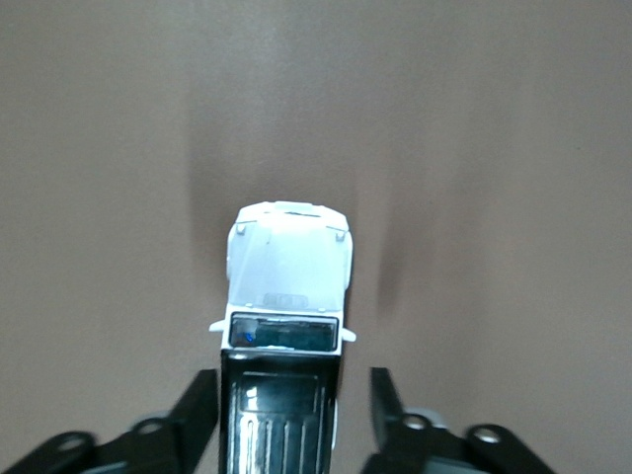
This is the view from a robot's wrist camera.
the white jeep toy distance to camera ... 15 cm
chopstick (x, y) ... not visible
